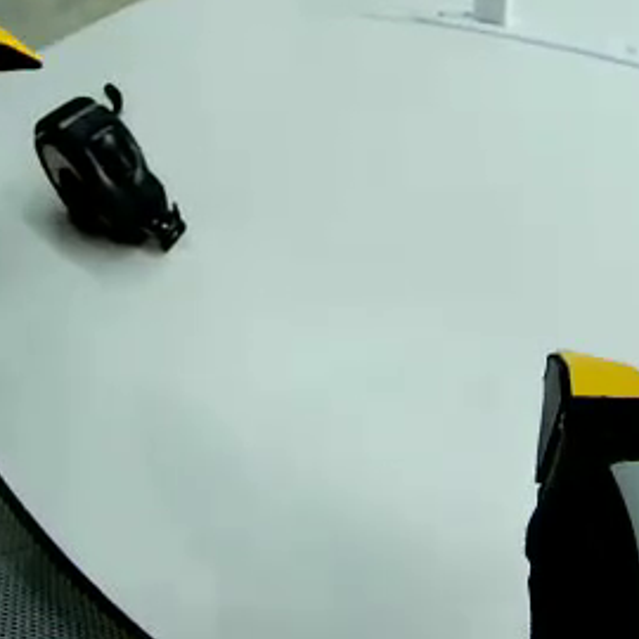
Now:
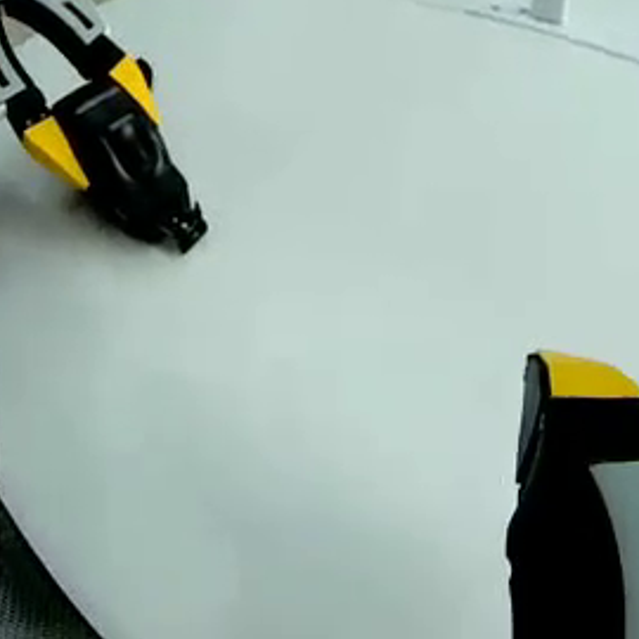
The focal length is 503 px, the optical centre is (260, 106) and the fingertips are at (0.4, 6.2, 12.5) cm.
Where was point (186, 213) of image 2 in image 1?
[165, 214]
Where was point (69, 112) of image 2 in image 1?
[54, 127]
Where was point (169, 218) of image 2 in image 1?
[150, 220]
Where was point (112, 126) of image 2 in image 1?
[94, 137]
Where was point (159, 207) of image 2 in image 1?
[141, 209]
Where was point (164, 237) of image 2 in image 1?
[146, 238]
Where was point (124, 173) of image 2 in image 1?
[107, 181]
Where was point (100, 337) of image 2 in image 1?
[91, 333]
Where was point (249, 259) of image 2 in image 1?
[232, 262]
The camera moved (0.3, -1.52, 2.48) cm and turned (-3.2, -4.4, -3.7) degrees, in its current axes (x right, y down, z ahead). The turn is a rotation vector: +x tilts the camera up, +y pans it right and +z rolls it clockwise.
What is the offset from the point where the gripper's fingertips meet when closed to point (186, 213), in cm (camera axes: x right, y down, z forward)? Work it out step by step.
In image 1: (165, 214)
Lens distortion: small
Without the rotation = (165, 214) rotated by (3.2, 4.4, 3.7) degrees = (200, 179)
Parallax in y = 179 - 213 = -34 px
Pixels from centre = 179 - 106 = 73 px
Depth = (focal length * move down - pixels from centre * move ahead) / parallax = (503 * (-1.52) - 73 * 2.48) / (-34) = (-764.56 - 181.04) / (-34) = -945.6 / (-34) = 27.8 cm
Right of the camera ~ -4.2 cm
Down from the camera ~ 6.1 cm
From the fingertips = (right, down, depth) - fingertips = (-4.2, 6.1, 27.8) - (0.4, 6.2, 12.5) = (-4.6, -0.1, 15.3) cm
Between the fingers? no
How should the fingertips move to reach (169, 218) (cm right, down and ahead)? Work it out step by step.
In image 1: (150, 220)
Lens distortion: small
Without the rotation = (150, 220) rotated by (3.2, 4.4, 3.7) degrees = (185, 184)
Parallax in y = 184 - 218 = -34 px
Pixels from centre = 184 - 106 = 78 px
Depth = (focal length * move down - pixels from centre * move ahead) / parallax = (503 * (-1.52) - 78 * 2.48) / (-34) = (-764.56 - 193.44) / (-34) = -958 / (-34) = 28.2 cm
Right of the camera ~ -5.3 cm
Down from the camera ~ 6.5 cm
From the fingertips = (right, down, depth) - fingertips = (-5.3, 6.5, 28.2) - (0.4, 6.2, 12.5) = (-5.7, 0.3, 15.7) cm
Between the fingers? no
